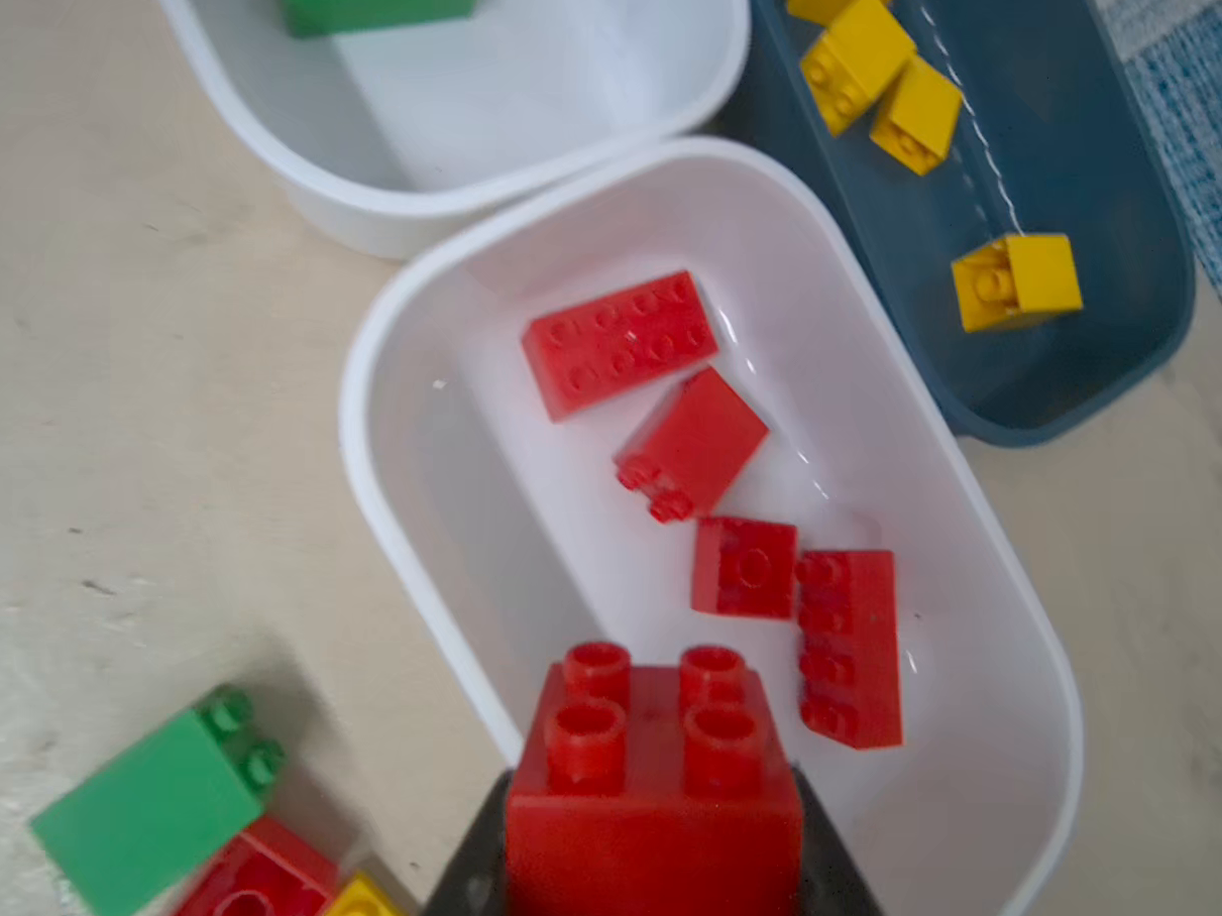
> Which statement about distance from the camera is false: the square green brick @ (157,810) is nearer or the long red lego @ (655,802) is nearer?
the square green brick is nearer
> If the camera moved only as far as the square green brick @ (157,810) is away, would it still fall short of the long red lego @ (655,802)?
no
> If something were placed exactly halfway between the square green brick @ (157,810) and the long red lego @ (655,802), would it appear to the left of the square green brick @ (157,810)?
no
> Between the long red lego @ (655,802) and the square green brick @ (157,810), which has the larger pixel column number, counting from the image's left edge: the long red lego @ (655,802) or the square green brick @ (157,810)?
the long red lego
